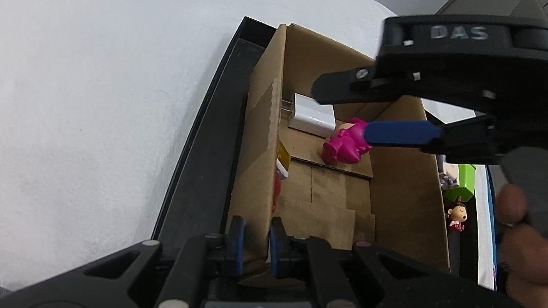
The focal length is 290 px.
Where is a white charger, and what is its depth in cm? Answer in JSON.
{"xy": [313, 118], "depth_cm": 27.0}
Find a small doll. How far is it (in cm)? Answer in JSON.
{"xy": [347, 146], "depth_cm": 25.4}
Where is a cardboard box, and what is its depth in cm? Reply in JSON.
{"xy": [385, 200], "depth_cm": 25.4}
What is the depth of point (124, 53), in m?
0.26
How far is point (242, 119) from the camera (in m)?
0.27
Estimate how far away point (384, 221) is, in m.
0.25
